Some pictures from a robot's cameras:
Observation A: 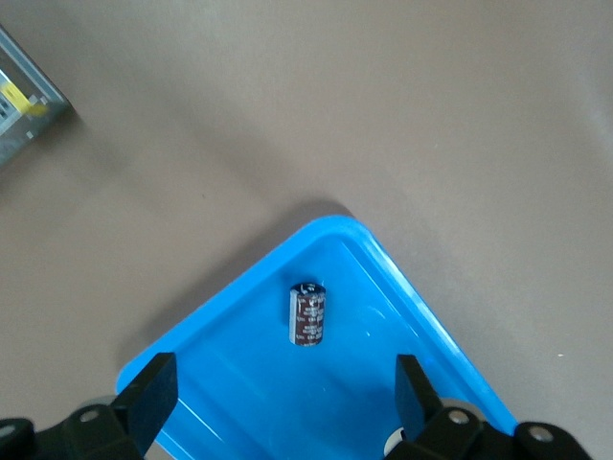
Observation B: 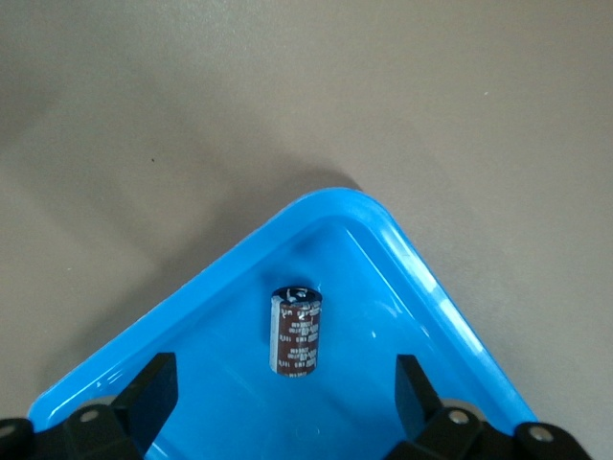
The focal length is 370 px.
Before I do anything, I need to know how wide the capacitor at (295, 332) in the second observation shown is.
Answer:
1 inch
